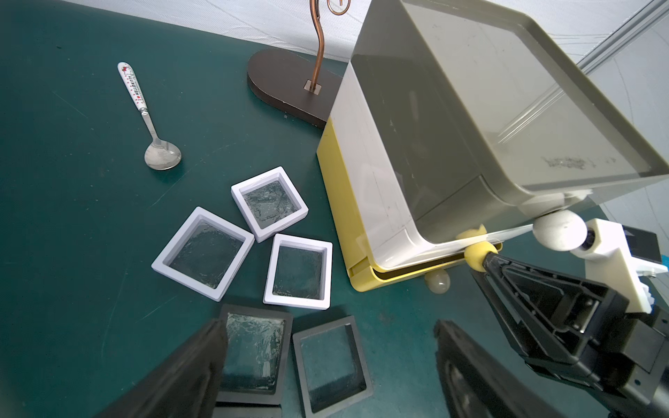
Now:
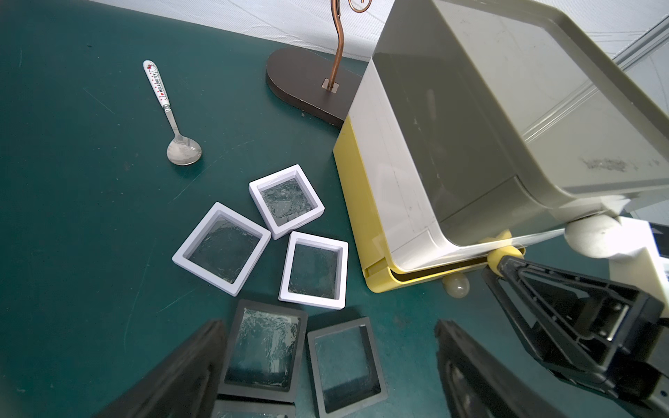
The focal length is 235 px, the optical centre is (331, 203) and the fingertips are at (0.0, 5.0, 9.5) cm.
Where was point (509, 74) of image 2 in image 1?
[479, 77]
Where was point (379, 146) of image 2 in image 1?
[359, 147]
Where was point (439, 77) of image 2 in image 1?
[412, 80]
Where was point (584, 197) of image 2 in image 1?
[543, 194]
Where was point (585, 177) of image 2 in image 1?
[547, 175]
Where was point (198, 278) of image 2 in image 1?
[180, 285]
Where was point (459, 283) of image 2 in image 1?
[440, 279]
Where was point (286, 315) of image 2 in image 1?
[271, 318]
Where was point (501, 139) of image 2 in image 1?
[468, 140]
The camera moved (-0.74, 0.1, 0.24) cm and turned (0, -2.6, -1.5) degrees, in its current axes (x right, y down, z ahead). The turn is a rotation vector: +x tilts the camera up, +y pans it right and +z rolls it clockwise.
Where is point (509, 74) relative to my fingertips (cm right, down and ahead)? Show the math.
Same point in image 1: (479, 77)
Lens distortion: small, but non-square pixels can throw off triangulation
Depth by eye ≈ 15.8 cm
Right of the camera ≈ 12.1 cm
Down from the camera ≈ -8.1 cm
From the fingertips = (right, down, depth) - fingertips = (12.1, -8.1, 15.8) - (0.0, 5.0, 9.5) = (12.1, -13.1, 6.3) cm
Between the fingers? no
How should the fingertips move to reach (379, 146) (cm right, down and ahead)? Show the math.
Same point in image 1: (359, 147)
Lens distortion: small
Without the rotation = (359, 147) rotated by (0, 2.6, 1.5) degrees = (371, 148)
Parallax in x = 371 - 379 = -8 px, too small to triangulate
Depth by eye ≈ 23.3 cm
Right of the camera ≈ 4.8 cm
Down from the camera ≈ -5.3 cm
From the fingertips = (right, down, depth) - fingertips = (4.8, -5.3, 23.3) - (0.0, 5.0, 9.5) = (4.8, -10.3, 13.8) cm
Between the fingers? no
